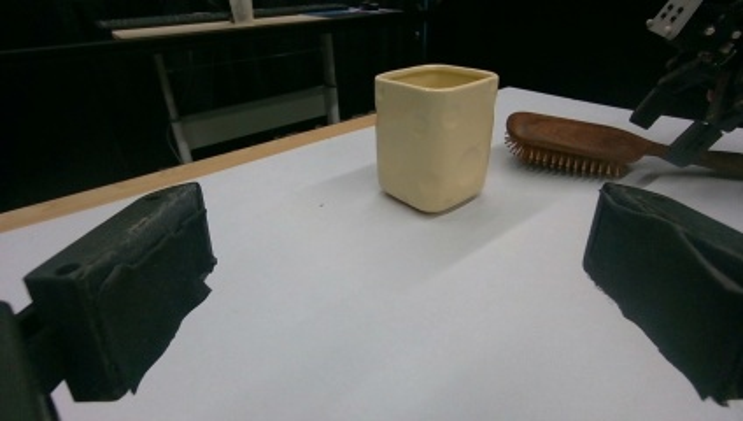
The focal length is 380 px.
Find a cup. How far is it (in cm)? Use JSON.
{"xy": [435, 99], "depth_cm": 27.8}
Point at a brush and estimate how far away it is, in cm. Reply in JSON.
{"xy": [580, 148], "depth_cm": 37.9}
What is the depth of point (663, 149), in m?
0.380
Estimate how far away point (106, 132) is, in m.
1.443
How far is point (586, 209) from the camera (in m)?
0.339
